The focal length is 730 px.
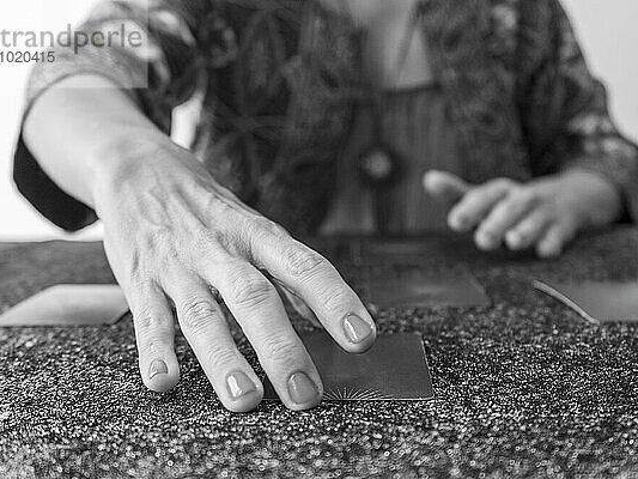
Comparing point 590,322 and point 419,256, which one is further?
point 419,256

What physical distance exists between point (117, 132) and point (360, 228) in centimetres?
51

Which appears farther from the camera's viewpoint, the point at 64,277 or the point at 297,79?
the point at 297,79

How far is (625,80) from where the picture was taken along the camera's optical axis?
6.03 feet

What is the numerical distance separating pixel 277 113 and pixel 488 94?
278 millimetres

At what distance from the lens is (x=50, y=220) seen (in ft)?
2.17

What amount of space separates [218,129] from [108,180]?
447 millimetres

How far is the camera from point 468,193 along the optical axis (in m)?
0.77

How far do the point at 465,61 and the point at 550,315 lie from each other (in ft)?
1.72

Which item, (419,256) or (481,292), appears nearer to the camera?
(481,292)

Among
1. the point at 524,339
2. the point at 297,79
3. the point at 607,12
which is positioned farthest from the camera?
the point at 607,12

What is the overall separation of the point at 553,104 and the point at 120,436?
2.74ft

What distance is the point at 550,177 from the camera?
3.12 ft

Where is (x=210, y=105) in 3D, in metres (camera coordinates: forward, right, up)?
(0.91, -0.14, 0.17)

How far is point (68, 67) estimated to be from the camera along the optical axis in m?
0.64

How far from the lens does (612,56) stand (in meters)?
1.83

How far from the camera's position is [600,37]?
1.81m

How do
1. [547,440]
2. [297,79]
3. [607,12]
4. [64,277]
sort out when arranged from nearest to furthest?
[547,440] → [64,277] → [297,79] → [607,12]

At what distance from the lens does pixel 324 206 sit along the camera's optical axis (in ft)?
3.20

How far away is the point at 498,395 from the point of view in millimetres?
347

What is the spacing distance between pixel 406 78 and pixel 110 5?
404mm

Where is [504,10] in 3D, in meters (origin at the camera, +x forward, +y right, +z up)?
(0.97, 0.25, 0.31)

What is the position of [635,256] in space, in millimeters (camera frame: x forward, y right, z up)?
(696, 302, -17)
